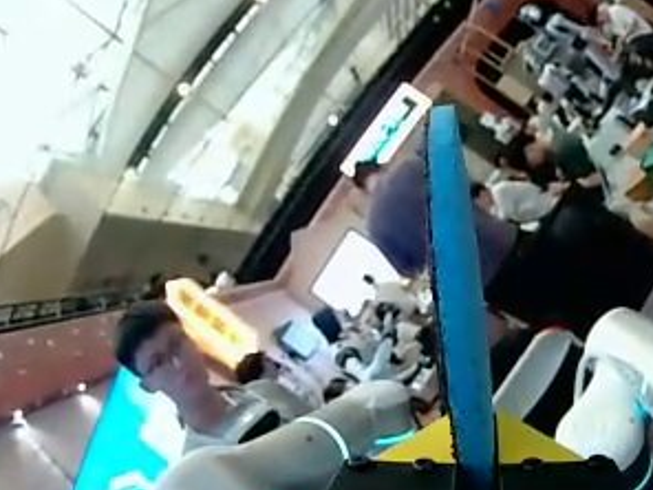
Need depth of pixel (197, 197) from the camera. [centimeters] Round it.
693
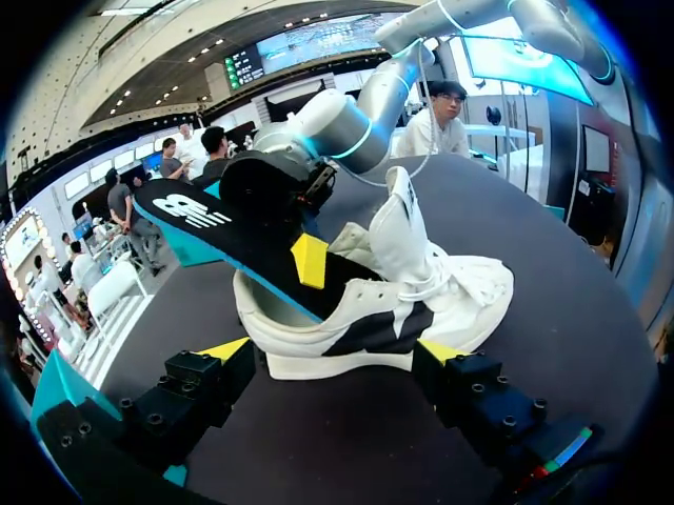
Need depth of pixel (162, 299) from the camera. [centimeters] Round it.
40
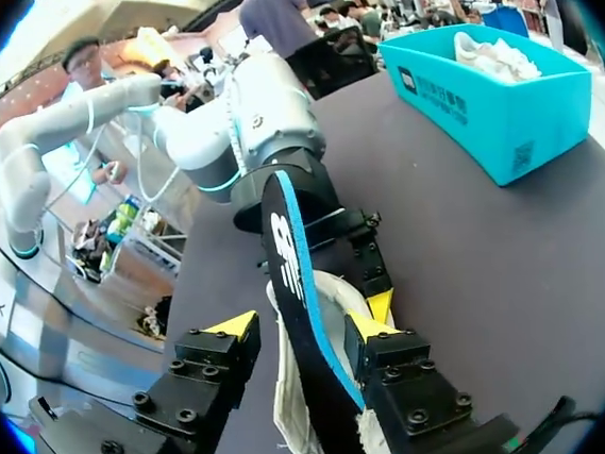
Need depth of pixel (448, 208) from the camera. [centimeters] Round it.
23
